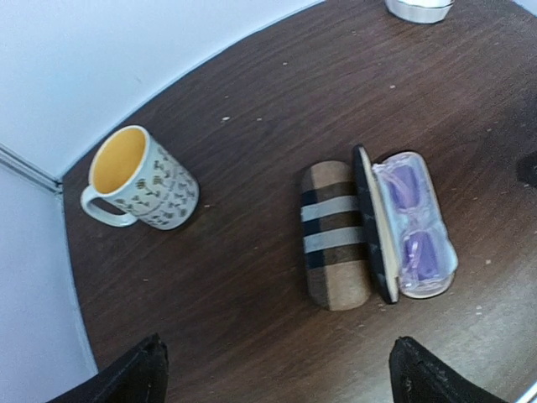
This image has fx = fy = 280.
On the wrist camera, does the arm need to shift up or down to be pointed dead at the flower-patterned mug? -> up
Forward distance along the gripper's axis, fingertips to the flower-patterned mug in cm? -> about 18.1cm
The flower-patterned mug sits on which side of the fingers, left or right? -> left
